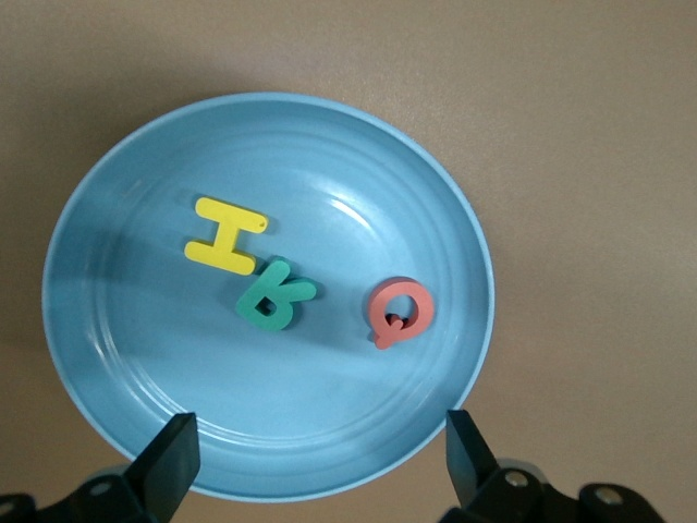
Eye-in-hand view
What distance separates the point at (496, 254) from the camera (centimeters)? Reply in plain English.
Close to 21.7cm.
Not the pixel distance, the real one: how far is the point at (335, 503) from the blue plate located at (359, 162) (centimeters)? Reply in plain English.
Just about 19.9cm.
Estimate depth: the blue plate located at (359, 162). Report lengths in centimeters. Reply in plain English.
Looks like 18.4cm.
